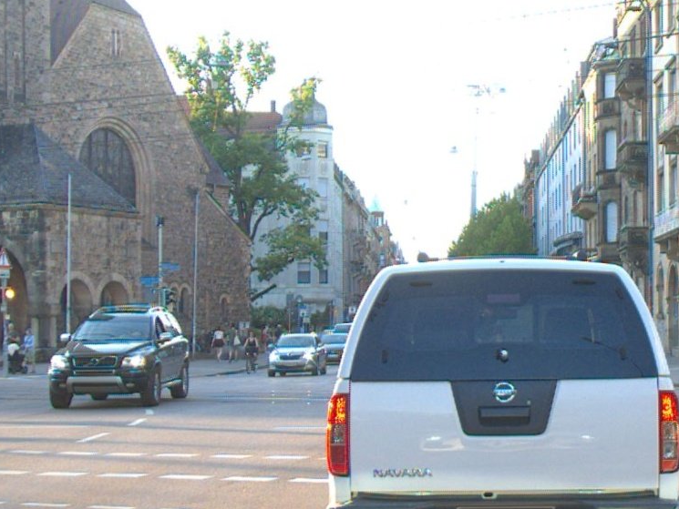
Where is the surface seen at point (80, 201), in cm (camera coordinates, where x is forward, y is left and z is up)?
(6919, 1173, 229)

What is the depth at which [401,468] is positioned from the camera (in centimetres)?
681

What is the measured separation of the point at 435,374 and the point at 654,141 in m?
58.4

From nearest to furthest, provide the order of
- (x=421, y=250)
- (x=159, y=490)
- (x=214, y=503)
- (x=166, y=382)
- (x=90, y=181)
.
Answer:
(x=421, y=250) < (x=214, y=503) < (x=159, y=490) < (x=166, y=382) < (x=90, y=181)

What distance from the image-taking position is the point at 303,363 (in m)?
52.3

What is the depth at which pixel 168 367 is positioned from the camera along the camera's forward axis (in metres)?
28.5

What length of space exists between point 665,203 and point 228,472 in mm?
47818

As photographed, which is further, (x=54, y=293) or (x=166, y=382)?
(x=54, y=293)

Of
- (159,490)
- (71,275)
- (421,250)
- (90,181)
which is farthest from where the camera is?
(90,181)

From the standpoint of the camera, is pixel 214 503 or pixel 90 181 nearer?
pixel 214 503

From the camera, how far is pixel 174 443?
18.2 metres

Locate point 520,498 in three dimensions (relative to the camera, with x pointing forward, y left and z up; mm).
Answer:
(6825, -847, -1091)

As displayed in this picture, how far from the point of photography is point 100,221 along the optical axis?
7001 centimetres

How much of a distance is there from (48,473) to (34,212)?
5330 cm

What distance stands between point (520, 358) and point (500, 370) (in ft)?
0.40

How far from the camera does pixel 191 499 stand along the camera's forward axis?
1241 cm

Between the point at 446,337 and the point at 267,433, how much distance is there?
12124 millimetres

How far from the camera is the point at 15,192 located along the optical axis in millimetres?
68400

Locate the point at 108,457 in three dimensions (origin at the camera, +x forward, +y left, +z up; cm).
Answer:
(1668, 254, -215)

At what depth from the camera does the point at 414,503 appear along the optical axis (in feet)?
22.6

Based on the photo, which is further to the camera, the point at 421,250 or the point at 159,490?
the point at 159,490

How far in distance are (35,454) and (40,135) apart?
55.6m

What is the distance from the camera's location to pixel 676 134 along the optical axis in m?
52.9
